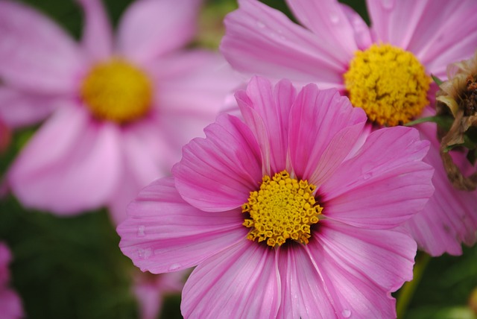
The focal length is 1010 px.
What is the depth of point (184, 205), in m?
0.212
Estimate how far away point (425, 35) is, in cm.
24.4
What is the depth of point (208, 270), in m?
0.209
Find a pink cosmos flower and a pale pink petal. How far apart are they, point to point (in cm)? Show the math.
Pink cosmos flower: pixel (285, 209), depth ≈ 21.3 cm
Pale pink petal: pixel (175, 229), depth ≈ 20.8 cm
Difference across the image ≈ 2.3 cm
Depth difference = 21.3 - 20.8 = 0.5 cm
Straight-line distance = sqrt(difference across the image^2 + depth difference^2) = sqrt(2.3^2 + 0.5^2) = 2.4 cm
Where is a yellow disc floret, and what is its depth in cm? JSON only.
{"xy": [387, 84], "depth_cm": 22.7}
